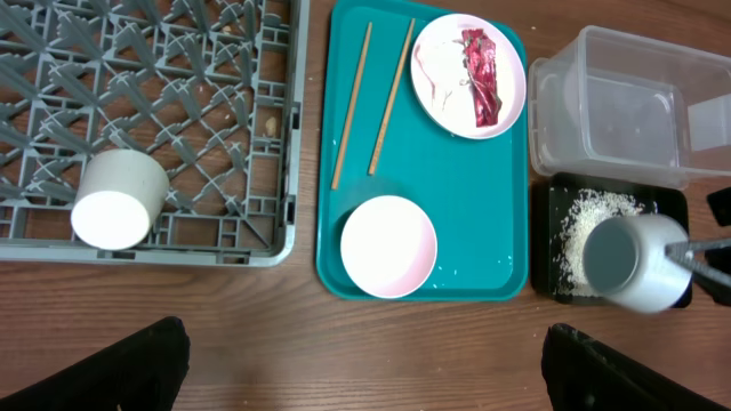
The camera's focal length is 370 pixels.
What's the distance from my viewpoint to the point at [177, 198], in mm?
~391 mm
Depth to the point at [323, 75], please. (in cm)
~49 cm
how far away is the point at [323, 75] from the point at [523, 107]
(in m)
~0.30 m
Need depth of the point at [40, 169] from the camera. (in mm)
~369 mm
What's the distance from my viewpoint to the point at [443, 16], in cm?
~52 cm
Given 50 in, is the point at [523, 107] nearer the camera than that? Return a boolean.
true
